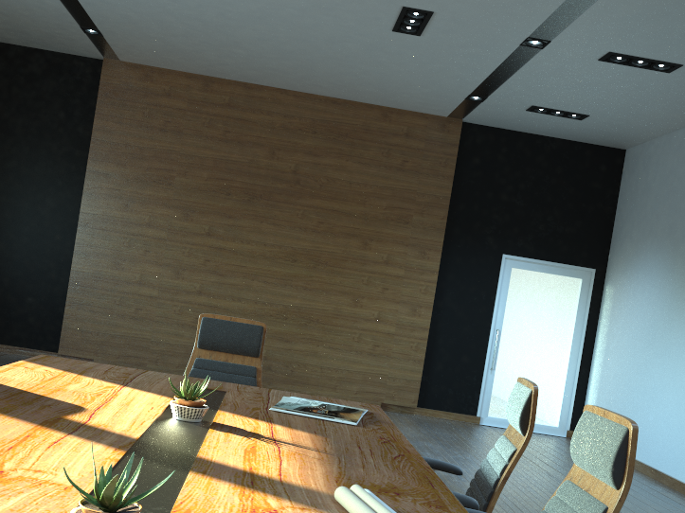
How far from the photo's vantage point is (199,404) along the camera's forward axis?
309 cm

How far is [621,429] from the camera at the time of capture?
2.45m

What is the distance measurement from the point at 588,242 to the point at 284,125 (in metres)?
4.08

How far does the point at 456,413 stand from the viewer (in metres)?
10.5

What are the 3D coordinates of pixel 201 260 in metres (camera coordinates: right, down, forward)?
(-1.72, 0.05, 10.19)

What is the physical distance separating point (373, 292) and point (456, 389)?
161cm

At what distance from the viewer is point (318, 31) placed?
7.87 m

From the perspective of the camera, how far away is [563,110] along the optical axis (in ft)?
30.6

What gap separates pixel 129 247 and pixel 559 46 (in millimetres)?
5520

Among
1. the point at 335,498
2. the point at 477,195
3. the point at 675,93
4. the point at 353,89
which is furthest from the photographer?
the point at 477,195

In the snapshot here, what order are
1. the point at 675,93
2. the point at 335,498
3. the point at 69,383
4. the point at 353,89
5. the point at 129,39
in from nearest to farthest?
the point at 335,498 → the point at 69,383 → the point at 675,93 → the point at 129,39 → the point at 353,89

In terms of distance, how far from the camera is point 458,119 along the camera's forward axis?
10498 mm

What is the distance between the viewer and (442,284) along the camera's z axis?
34.5ft

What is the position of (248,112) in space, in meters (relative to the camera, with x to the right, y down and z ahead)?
(-1.14, -1.75, 10.30)

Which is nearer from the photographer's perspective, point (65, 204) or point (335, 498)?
point (335, 498)

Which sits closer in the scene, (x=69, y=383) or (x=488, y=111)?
(x=69, y=383)

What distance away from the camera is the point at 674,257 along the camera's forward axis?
893cm

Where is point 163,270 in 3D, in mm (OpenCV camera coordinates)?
(-2175, 168, 10151)

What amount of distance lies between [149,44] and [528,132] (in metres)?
4.71

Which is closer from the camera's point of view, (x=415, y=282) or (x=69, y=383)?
(x=69, y=383)

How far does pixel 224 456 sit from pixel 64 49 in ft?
28.3

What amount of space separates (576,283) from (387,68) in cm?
388

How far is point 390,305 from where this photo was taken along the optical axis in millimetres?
10356
